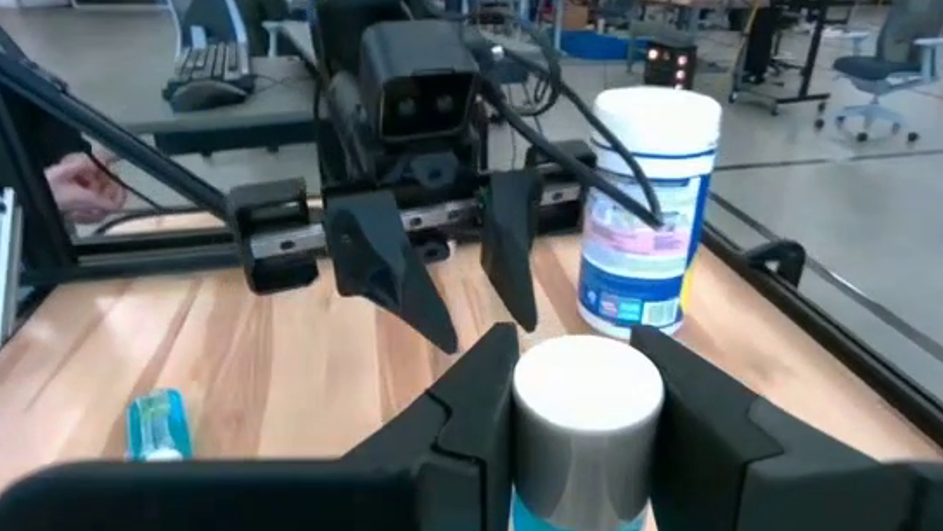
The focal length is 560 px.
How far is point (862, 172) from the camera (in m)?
3.594
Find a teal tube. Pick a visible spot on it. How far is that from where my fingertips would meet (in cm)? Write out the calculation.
Where the fingertips would meet: pixel (574, 347), depth ≈ 10.9 cm
Teal tube: pixel (583, 455), depth ≈ 7.7 cm
Ahead = object depth − fingertip depth = 7.7 − 10.9 = -3.2 cm
Right of the fingertips ≈ -0.2 cm
Down from the fingertips ≈ 0.9 cm
Distance = √(ahead² + right² + down²) = √((-3.2)² + (-0.2)² + 0.9²) = 3.3 cm
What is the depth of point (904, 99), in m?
5.181
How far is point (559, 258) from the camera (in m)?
0.667
